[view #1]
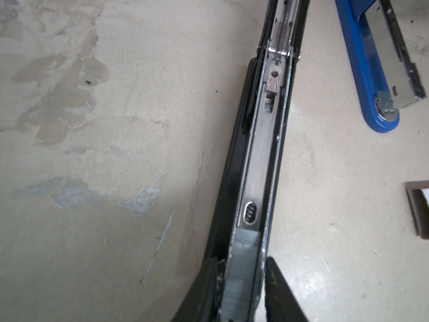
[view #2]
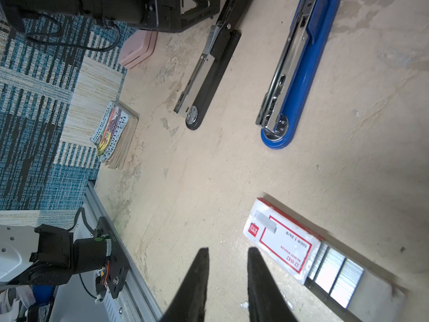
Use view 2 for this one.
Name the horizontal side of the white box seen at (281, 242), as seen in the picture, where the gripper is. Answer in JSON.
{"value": "left"}
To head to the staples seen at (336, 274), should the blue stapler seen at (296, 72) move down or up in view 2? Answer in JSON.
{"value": "down"}
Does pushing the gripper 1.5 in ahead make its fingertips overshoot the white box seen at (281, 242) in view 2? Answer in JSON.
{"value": false}
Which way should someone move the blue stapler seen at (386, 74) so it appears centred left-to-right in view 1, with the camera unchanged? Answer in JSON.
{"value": "left"}
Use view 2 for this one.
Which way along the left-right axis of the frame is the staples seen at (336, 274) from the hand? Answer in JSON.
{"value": "right"}
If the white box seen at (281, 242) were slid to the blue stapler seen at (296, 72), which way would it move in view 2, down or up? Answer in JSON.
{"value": "up"}
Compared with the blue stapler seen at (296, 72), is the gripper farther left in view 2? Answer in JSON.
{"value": true}
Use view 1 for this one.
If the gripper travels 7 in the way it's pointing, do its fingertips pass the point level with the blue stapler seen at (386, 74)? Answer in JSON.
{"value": true}
